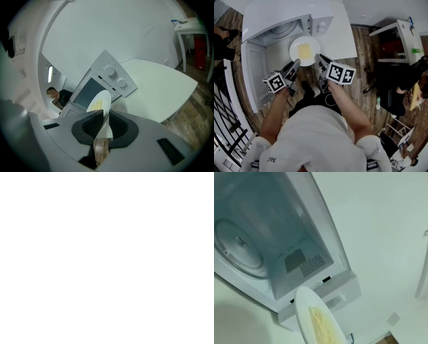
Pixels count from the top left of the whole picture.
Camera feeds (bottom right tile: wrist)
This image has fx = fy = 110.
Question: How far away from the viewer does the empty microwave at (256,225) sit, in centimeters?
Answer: 40.4 centimeters

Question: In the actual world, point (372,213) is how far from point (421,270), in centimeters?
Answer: 123.2 centimeters

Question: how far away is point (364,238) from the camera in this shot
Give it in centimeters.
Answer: 76.1 centimeters

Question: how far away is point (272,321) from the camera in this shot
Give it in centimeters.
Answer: 27.2 centimeters

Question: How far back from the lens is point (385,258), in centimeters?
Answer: 91.1 centimeters

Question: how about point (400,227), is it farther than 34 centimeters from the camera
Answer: yes

